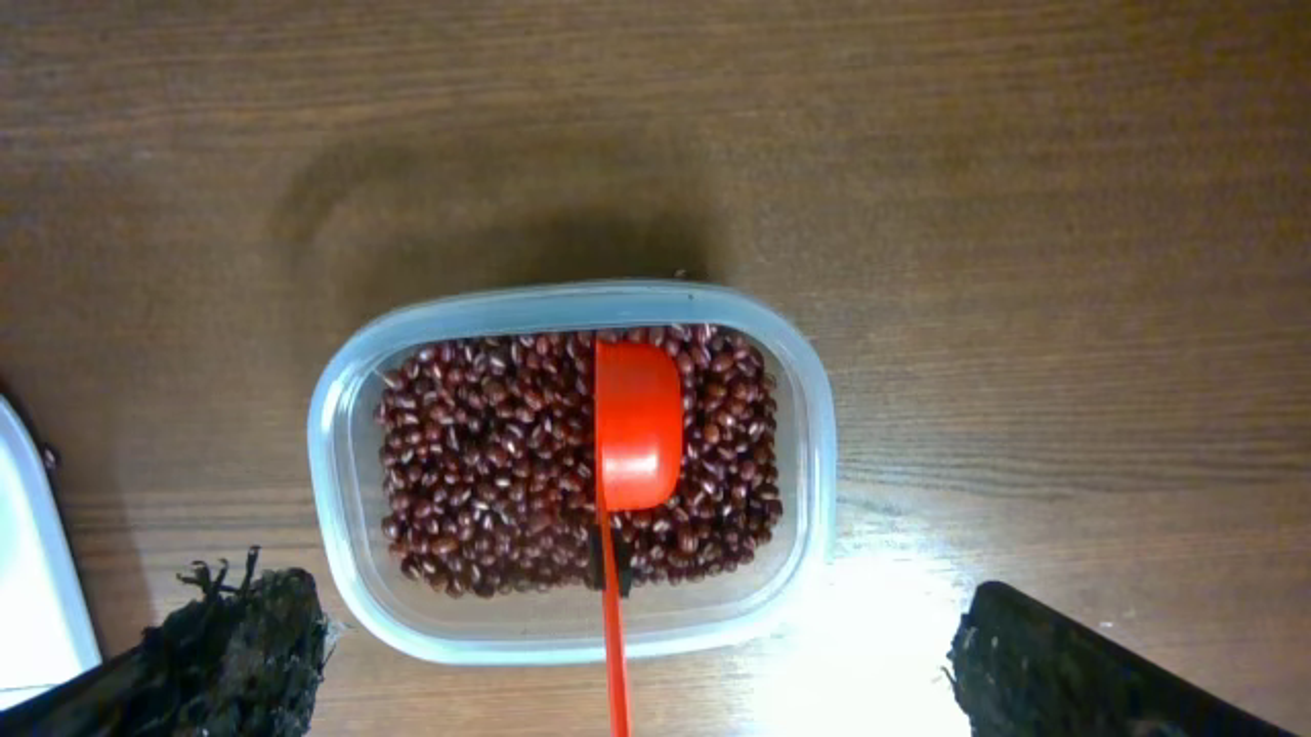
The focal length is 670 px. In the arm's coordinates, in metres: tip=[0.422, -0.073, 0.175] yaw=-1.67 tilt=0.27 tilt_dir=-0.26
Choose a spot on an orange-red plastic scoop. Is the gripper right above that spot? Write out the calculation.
Orange-red plastic scoop: at (640, 389)
Spot straight below the gripper: (635, 422)
Error right in the picture ≈ 0.001 m
Error up in the picture ≈ 0.010 m
Picture right, in the arm's axes = (cos(yaw), sin(yaw)) = (cos(-1.67), sin(-1.67)) = (-0.099, -0.995)
Picture up, in the arm's axes = (-sin(yaw), cos(yaw)) = (0.995, -0.099)
Move = error right × picture right + error up × picture up = 0.001 × (-0.099, -0.995) + 0.010 × (0.995, -0.099) = (0.010, -0.002) m
Target = tip + move = (0.422, -0.073) + (0.010, -0.002) = (0.432, -0.075) m
Distance to move = √(0.010² + (-0.002)²) = 0.010 m
Lined up (within 0.02 m)? 0.010 < 0.02, so yes
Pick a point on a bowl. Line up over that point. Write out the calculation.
Bowl: at (535, 627)
Spot straight below the gripper: (635, 422)
Error right in the picture ≈ -0.033 m
Error up in the picture ≈ -0.072 m
Picture right, in the arm's axes = (cos(yaw), sin(yaw)) = (cos(-1.67), sin(-1.67)) = (-0.099, -0.995)
Picture up, in the arm's axes = (-sin(yaw), cos(yaw)) = (0.995, -0.099)
Move = error right × picture right + error up × picture up = -0.033 × (-0.099, -0.995) + (-0.072) × (0.995, -0.099) = (-0.068, 0.040) m
Target = tip + move = (0.422, -0.073) + (-0.068, 0.040) = (0.354, -0.033) m
Distance to move = √((-0.068)² + 0.040²) = 0.079 m
Lined up to begin with (within 0.02 m)? 0.079 ≥ 0.02, so no
